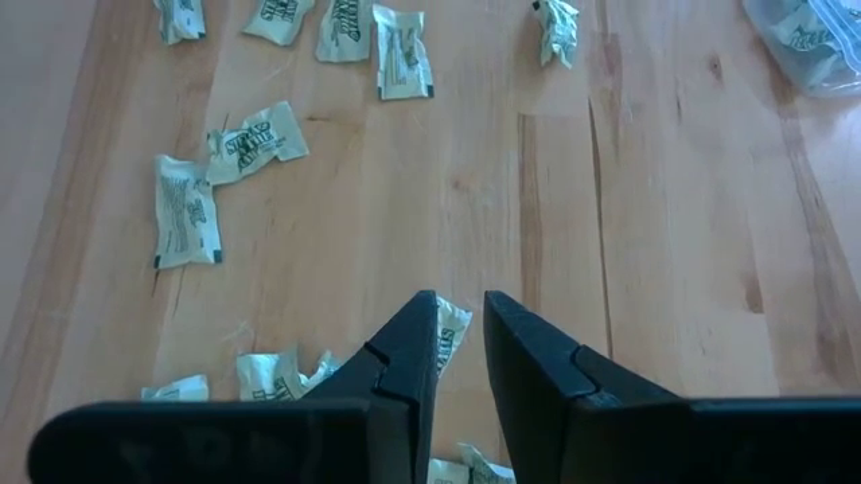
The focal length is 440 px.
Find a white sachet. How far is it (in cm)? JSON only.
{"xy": [186, 217], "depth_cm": 22.0}
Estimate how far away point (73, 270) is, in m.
0.215
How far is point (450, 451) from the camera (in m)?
0.202
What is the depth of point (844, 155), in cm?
25.9
